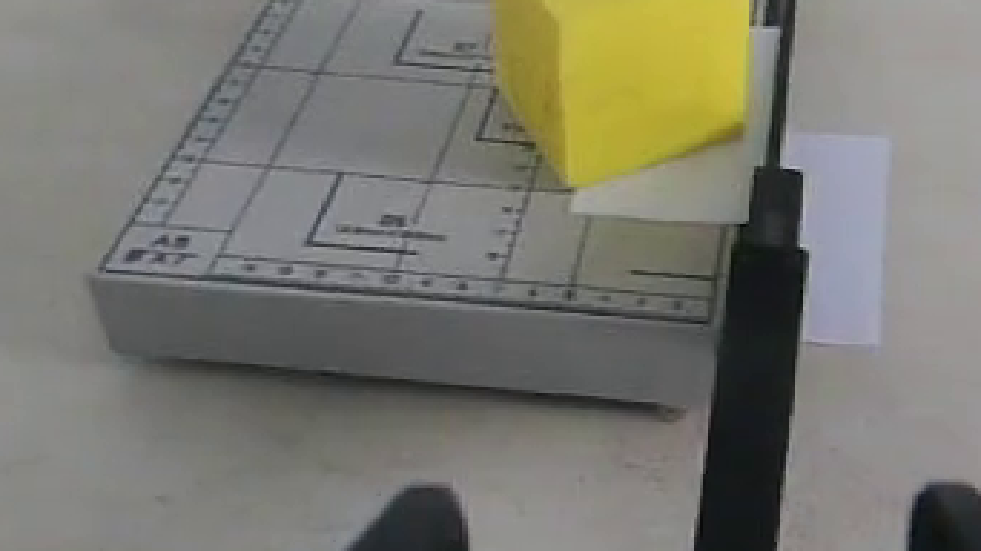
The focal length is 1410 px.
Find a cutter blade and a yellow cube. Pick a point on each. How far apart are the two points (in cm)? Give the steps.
Cutter blade: pixel (752, 397), depth ~ 32.5 cm
Yellow cube: pixel (621, 27), depth ~ 39.6 cm
Gap across the image ~ 10.0 cm
Depth gap = 39.6 - 32.5 = 7.1 cm
Straight-line distance = sqrt(gap across the image**2 + depth gap**2) = sqrt(10.0**2 + 7.1**2) = 12.3 cm
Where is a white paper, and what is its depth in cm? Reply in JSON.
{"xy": [847, 242], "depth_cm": 46.6}
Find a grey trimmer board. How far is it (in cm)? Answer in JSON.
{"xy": [362, 167], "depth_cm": 43.2}
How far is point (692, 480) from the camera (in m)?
0.39
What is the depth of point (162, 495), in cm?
38.4
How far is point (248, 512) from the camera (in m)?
0.38
